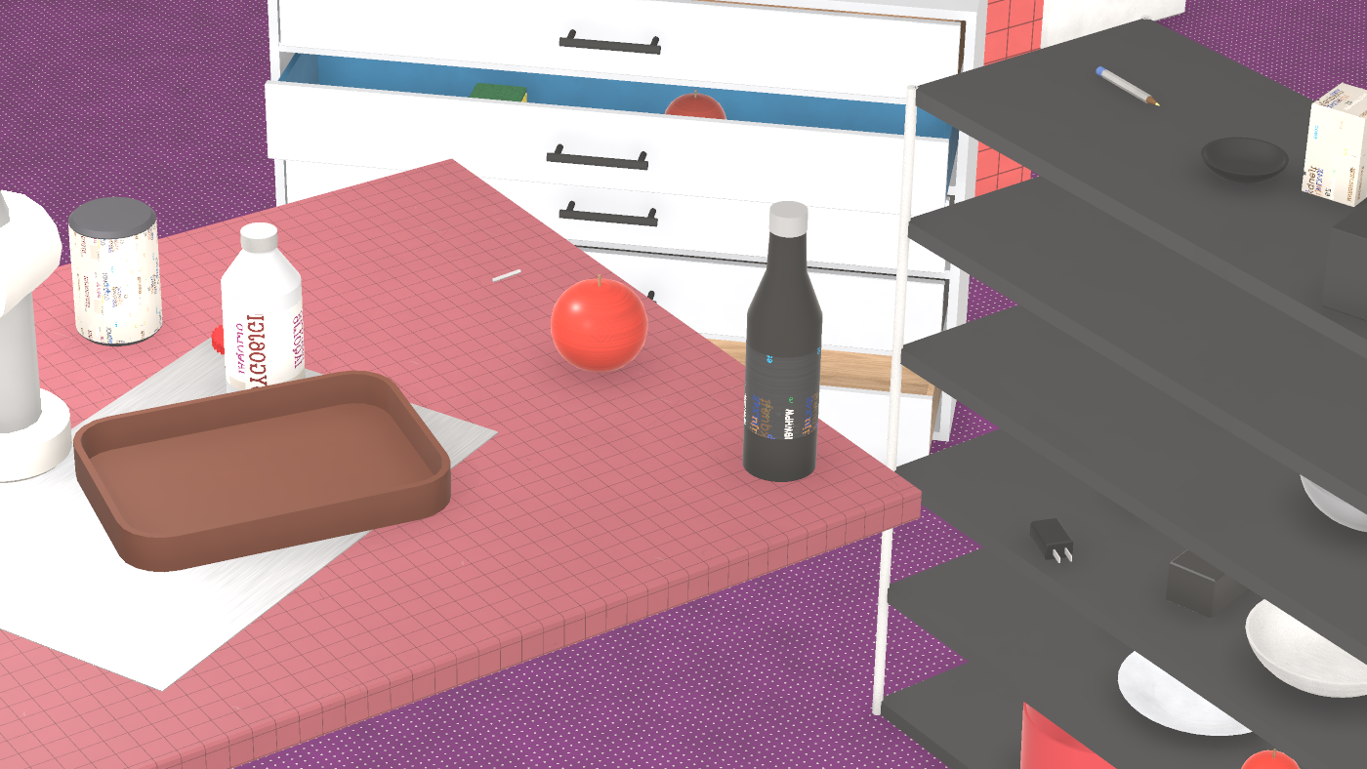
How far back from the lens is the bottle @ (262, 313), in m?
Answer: 2.87 metres
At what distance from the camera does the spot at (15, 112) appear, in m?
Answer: 5.22 metres
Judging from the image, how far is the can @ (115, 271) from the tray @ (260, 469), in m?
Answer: 0.26 metres
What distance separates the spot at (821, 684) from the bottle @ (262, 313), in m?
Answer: 1.26 metres
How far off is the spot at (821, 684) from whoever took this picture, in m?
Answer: 3.96 metres
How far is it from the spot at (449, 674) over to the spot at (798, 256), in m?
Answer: 0.43 metres
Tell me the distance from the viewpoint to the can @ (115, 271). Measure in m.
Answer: 2.97 metres
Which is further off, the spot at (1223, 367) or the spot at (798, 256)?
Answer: the spot at (1223, 367)
